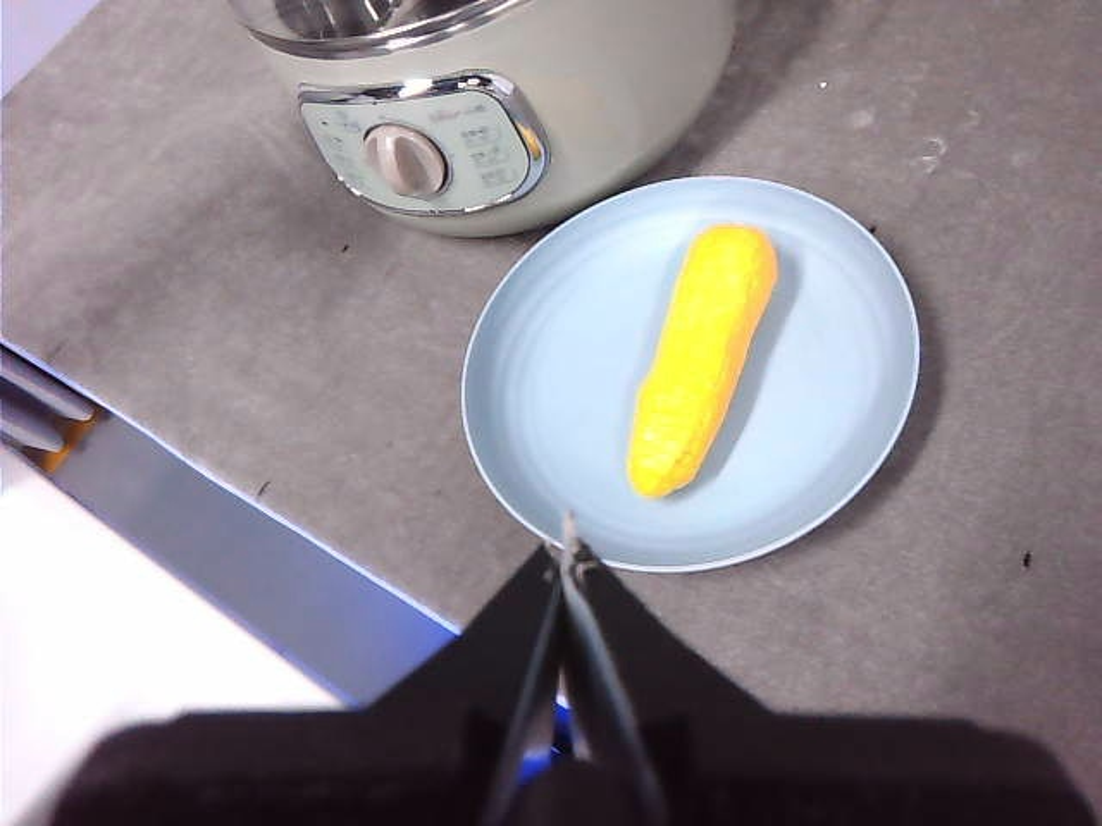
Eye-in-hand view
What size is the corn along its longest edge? 0.127 meters.
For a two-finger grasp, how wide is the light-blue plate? 0.198 meters.
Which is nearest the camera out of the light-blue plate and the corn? The corn.
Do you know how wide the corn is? 0.035 meters.
